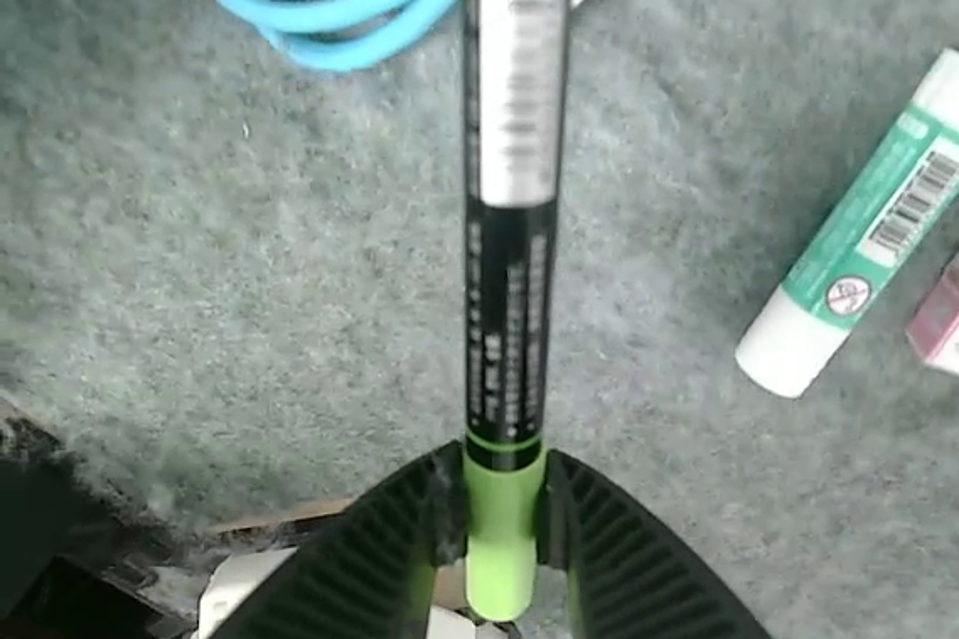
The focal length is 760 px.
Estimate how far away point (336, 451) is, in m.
0.22
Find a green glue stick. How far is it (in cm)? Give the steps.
Location: (877, 216)
Edges: (842, 197), (911, 251)
Apparent span = sqrt((911 - 842)^2 + (251 - 197)^2) = 88 px
True span ≈ 1.9 cm
Distance = focal length * true span / apparent span = 760 * 1.9 / 88 = 16.4 cm
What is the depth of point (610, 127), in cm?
17.2
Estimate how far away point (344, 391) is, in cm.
21.2
